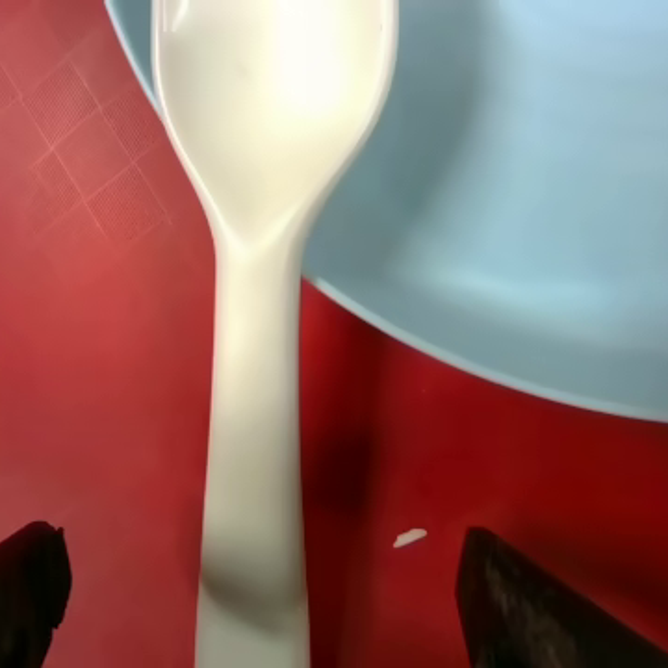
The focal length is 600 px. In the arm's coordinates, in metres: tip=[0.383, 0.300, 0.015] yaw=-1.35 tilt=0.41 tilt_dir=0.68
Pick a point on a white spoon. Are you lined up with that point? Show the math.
White spoon: pixel (262, 279)
Spot straight below the gripper: (254, 553)
Offset right in the image ≈ 0.001 m
Offset up in the image ≈ 0.043 m
Image right, in the arm's axes = (cos(yaw), sin(yaw)) = (cos(-1.35), sin(-1.35)) = (0.219, -0.976)
Image up, in the arm's axes = (-sin(yaw), cos(yaw)) = (0.976, 0.219)
Move = offset right × image right + offset up × image up = 0.001 × (0.219, -0.976) + 0.043 × (0.976, 0.219) = (0.042, 0.008) m
New position = tip + move = (0.383, 0.300) + (0.042, 0.008) = (0.425, 0.308) m
Length of the move = √(0.042² + 0.008²) = 0.043 m
Lined up (within 0.02 m)? 0.043 ≥ 0.02, so no
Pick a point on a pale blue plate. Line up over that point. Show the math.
Pale blue plate: pixel (596, 186)
Spot straight below the gripper: (254, 553)
Offset right in the image ≈ 0.053 m
Offset up in the image ≈ 0.059 m
Image right, in the arm's axes = (cos(yaw), sin(yaw)) = (cos(-1.35), sin(-1.35)) = (0.219, -0.976)
Image up, in the arm's axes = (-sin(yaw), cos(yaw)) = (0.976, 0.219)
Move = offset right × image right + offset up × image up = 0.053 × (0.219, -0.976) + 0.059 × (0.976, 0.219) = (0.069, -0.039) m
New position = tip + move = (0.383, 0.300) + (0.069, -0.039) = (0.452, 0.261) m
Length of the move = √(0.069² + (-0.039)²) = 0.079 m
Already lined up (within 0.02 m)? 0.079 ≥ 0.02, so no
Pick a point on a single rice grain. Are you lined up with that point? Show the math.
Single rice grain: pixel (409, 539)
Spot straight below the gripper: (254, 553)
Offset right in the image ≈ 0.025 m
Offset up in the image ≈ -0.004 m
Image right, in the arm's axes = (cos(yaw), sin(yaw)) = (cos(-1.35), sin(-1.35)) = (0.219, -0.976)
Image up, in the arm's axes = (-sin(yaw), cos(yaw)) = (0.976, 0.219)
Move = offset right × image right + offset up × image up = 0.025 × (0.219, -0.976) + (-0.004) × (0.976, 0.219) = (0.002, -0.025) m
New position = tip + move = (0.383, 0.300) + (0.002, -0.025) = (0.385, 0.275) m
Length of the move = √(0.002² + (-0.025)²) = 0.025 m
Lined up (within 0.02 m)? 0.025 ≥ 0.02, so no
